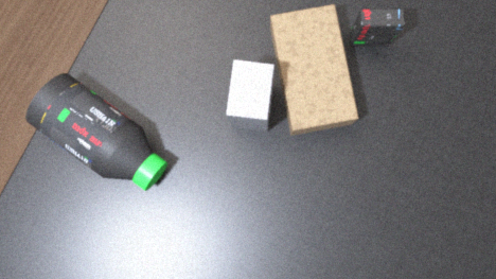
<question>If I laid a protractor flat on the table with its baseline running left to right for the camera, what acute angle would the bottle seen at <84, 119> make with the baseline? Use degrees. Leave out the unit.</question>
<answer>36</answer>
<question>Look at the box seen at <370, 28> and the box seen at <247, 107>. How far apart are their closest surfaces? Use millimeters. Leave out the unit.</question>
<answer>80</answer>
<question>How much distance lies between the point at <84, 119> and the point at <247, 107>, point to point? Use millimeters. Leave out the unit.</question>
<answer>138</answer>
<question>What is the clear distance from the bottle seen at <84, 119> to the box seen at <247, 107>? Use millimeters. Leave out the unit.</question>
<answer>63</answer>
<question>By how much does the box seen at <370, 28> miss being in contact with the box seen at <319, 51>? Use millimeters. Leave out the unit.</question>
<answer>13</answer>
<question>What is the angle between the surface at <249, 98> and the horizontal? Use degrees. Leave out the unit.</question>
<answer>0</answer>
